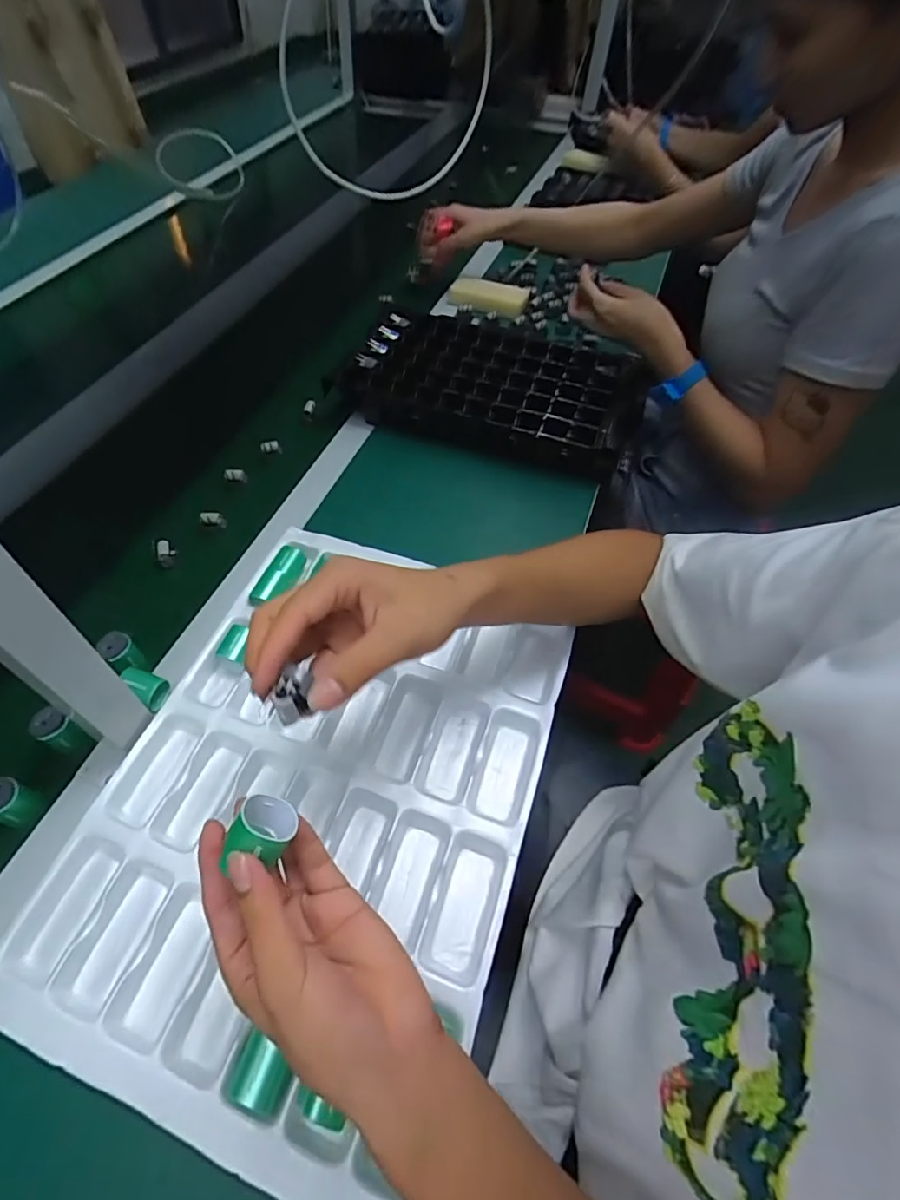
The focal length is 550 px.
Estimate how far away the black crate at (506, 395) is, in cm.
72.5
